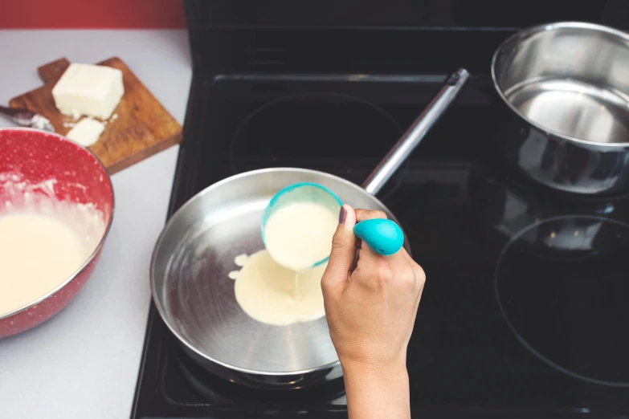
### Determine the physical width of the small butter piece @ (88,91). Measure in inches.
3.3 inches wide.

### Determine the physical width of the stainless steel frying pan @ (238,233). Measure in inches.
9.6 inches wide.

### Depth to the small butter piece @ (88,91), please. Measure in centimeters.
About 97.6 centimeters.

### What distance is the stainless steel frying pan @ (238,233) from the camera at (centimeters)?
The depth is 97.0 centimeters.

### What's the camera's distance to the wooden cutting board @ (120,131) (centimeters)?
99.2 centimeters.

